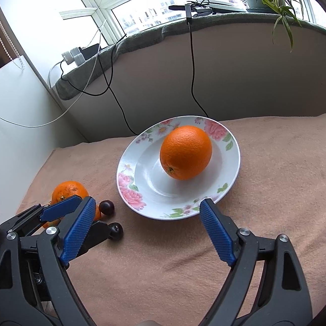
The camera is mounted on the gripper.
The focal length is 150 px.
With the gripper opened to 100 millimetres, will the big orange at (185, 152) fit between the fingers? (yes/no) yes
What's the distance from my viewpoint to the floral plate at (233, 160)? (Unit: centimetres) 17.0
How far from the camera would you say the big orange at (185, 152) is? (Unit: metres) 0.165
